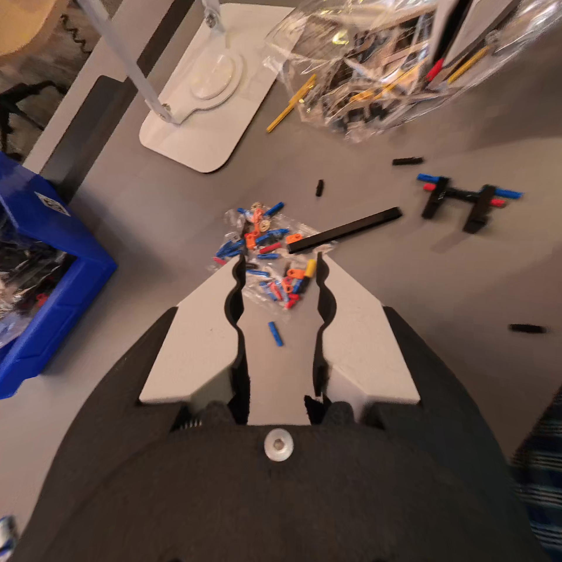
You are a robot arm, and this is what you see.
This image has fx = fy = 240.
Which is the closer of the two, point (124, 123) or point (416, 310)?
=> Point (416, 310) is in front.
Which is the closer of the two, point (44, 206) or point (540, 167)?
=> Point (540, 167) is in front.
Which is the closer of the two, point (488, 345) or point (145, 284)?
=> Point (488, 345) is in front.
